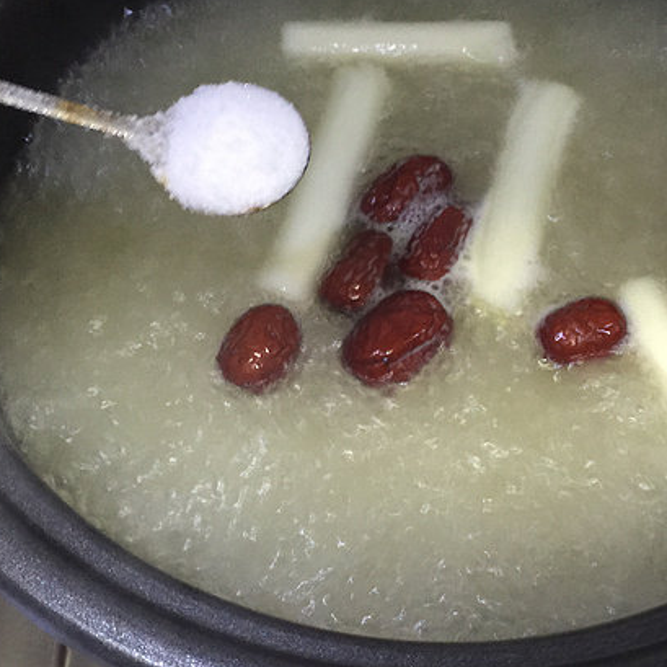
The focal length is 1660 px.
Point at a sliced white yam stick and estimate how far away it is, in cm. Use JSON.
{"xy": [403, 41], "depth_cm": 43.9}
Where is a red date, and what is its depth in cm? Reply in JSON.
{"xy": [397, 338], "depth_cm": 38.6}
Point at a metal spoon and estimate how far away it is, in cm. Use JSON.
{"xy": [132, 128], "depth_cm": 38.6}
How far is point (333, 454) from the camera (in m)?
0.383
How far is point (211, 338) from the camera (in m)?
0.398
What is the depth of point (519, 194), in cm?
41.5
